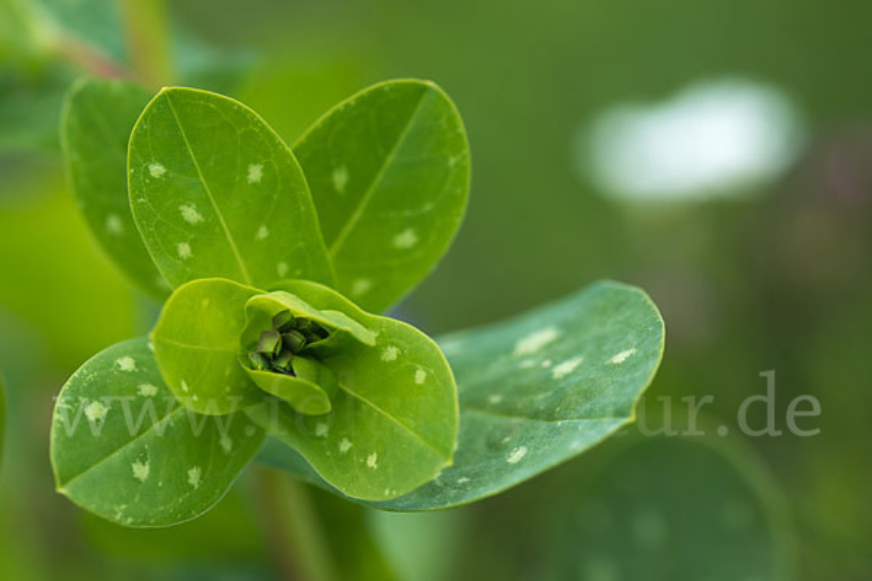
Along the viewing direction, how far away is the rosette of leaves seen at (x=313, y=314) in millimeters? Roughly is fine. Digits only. 176
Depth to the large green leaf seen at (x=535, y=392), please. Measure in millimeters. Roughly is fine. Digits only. 190
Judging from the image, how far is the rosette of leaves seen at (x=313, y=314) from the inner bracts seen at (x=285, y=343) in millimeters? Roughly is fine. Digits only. 14
